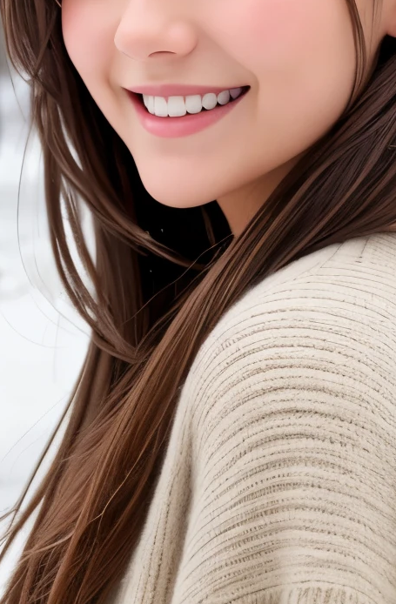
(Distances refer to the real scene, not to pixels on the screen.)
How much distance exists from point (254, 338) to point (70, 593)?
1.05ft

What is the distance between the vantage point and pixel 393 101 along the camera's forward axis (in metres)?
0.95

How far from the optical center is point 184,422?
790mm

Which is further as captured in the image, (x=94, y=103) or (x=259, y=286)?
(x=94, y=103)

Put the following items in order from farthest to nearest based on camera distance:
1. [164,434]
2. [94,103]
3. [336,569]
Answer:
[94,103] → [164,434] → [336,569]

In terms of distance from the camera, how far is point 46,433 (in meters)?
3.99

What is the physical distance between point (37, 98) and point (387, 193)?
460mm

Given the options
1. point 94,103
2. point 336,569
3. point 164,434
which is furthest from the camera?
point 94,103

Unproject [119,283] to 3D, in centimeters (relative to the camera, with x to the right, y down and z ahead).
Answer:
(-9, -2, 125)

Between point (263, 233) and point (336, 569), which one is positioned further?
point (263, 233)

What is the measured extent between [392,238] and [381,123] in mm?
120

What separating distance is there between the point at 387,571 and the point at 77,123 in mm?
664

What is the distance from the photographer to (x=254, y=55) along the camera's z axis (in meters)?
0.91

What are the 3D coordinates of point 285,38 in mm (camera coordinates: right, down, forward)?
(77, -228, 905)

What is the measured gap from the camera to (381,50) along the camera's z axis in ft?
3.36

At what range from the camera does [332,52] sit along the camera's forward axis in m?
0.93

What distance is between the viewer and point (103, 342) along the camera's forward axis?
1186 mm

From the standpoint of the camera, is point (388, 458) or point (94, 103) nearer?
point (388, 458)

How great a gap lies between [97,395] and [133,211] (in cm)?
24

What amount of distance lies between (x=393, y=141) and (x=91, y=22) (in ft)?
1.04

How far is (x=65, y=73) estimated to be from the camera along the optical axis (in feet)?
3.84

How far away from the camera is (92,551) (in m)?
0.91

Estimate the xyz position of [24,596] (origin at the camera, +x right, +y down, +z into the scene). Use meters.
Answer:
(-0.16, 0.27, 1.01)
